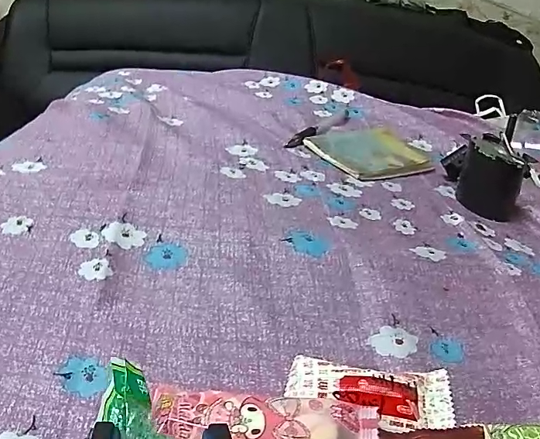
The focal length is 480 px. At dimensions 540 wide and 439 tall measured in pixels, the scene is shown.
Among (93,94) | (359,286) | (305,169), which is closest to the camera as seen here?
(359,286)

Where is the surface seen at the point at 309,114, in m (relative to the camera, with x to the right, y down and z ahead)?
(0.048, -0.121, 0.538)

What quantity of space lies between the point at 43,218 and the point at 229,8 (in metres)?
1.256

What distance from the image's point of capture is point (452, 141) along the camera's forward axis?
53.5cm

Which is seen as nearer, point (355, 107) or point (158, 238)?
point (158, 238)

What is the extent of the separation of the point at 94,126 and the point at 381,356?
326mm

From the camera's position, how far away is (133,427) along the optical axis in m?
0.109

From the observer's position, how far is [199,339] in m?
0.215

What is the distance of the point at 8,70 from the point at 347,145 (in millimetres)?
1313

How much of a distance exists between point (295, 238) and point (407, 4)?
4.787 ft

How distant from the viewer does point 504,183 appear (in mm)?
376

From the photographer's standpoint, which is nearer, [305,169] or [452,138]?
[305,169]

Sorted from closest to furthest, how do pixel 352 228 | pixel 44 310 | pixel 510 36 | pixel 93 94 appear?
pixel 44 310
pixel 352 228
pixel 93 94
pixel 510 36

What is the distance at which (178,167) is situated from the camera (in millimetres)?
369

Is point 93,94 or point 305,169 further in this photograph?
point 93,94

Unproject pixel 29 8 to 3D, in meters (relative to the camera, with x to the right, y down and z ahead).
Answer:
(-0.733, -0.741, 1.329)

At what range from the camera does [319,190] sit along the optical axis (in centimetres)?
37.3

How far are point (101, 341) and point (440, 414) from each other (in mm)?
158

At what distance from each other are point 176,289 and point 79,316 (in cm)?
5.3

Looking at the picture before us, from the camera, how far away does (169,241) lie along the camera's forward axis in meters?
0.275

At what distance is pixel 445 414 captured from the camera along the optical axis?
0.187 metres

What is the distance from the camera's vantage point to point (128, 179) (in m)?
0.334

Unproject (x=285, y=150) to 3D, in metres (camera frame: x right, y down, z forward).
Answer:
(0.016, -0.063, 0.432)
